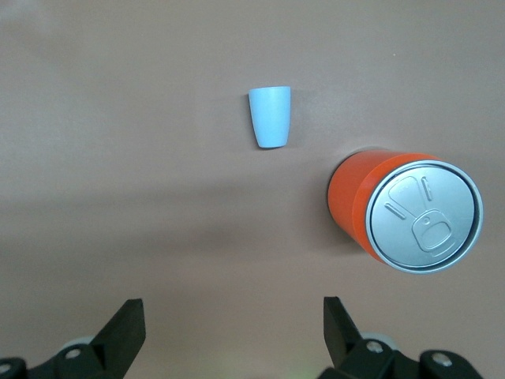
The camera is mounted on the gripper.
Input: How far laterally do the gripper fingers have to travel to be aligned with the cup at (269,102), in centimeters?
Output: It's 4.1cm right.
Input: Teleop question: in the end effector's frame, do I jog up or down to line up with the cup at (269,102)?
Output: Shift up.
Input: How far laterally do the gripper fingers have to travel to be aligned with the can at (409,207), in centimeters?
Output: It's 23.0cm right.
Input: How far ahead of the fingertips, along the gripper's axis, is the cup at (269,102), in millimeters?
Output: About 397mm, forward only.
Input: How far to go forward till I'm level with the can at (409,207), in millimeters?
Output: It's 262mm.
